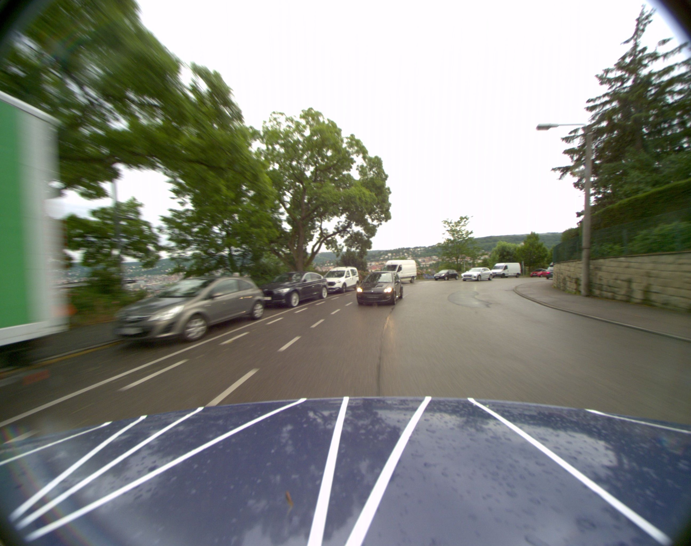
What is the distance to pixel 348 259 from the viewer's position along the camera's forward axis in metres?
38.4

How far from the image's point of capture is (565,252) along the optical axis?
14942 millimetres

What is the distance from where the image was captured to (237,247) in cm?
1262

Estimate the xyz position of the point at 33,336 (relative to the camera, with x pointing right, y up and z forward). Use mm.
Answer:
(-3409, -659, 2639)

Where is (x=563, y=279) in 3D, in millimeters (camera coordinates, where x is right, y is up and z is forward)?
(13915, -268, 15614)

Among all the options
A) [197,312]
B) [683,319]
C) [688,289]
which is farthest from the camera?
[688,289]

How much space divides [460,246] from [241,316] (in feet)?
145

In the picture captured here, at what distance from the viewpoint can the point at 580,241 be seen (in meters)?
12.7

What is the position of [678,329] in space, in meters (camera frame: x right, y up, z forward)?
(7.79, -1.27, 5.70)

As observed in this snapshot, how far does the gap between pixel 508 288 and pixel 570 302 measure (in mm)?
8180

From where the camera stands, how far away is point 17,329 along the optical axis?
8.24 feet

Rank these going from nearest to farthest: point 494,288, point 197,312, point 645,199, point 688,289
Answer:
1. point 197,312
2. point 688,289
3. point 645,199
4. point 494,288

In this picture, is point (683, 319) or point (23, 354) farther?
point (683, 319)

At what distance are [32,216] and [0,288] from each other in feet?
2.66

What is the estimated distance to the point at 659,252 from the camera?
8.01 m

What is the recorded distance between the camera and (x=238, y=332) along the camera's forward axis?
6793 mm

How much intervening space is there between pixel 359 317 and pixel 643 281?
10233 mm

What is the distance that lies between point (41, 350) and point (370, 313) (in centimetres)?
746

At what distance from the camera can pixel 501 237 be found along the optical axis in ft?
166

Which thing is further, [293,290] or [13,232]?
[293,290]

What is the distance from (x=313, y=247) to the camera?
24.0 m

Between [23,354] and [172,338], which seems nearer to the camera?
[23,354]

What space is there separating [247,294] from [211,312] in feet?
5.32
